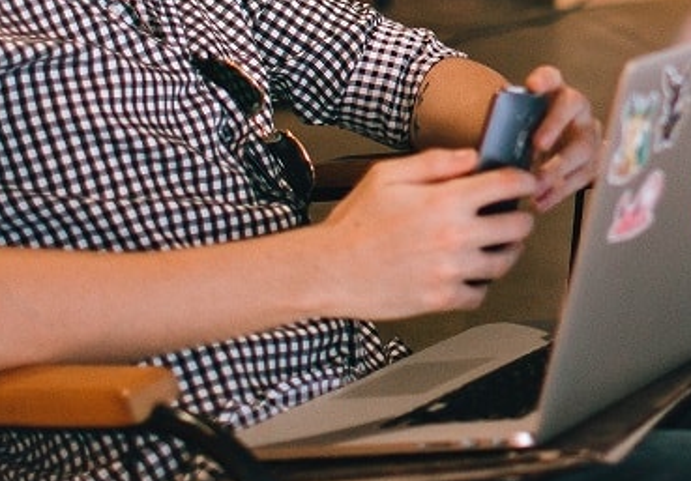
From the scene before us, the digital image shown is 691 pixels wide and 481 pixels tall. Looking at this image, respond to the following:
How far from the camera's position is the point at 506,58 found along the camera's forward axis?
4.11 m

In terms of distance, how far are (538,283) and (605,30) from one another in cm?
145

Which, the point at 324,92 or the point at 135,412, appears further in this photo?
the point at 324,92

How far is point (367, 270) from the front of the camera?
1355mm

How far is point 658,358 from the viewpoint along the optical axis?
55.4 inches

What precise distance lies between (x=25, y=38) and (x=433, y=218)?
0.40 meters

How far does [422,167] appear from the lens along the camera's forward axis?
1.37 metres

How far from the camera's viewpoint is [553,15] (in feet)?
14.7

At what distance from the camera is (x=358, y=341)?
1.68 meters

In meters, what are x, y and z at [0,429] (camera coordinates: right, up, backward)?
(-0.24, -0.13, -1.33)

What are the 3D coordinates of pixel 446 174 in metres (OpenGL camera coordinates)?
(0.07, 0.05, -1.38)

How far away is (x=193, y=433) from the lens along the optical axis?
4.15 feet

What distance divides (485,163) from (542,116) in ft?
0.19

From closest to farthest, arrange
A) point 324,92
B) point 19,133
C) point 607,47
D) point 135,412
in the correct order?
point 135,412 → point 19,133 → point 324,92 → point 607,47

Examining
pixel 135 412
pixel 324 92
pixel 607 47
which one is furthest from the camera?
pixel 607 47

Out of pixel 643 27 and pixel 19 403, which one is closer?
pixel 19 403

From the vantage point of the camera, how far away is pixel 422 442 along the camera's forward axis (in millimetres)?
1328

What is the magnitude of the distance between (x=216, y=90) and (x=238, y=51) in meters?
0.10

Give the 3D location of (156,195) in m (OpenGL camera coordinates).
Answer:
(-0.15, 0.04, -1.57)

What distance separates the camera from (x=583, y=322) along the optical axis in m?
1.27

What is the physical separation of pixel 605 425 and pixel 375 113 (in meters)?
0.59

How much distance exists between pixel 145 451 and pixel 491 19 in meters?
3.07
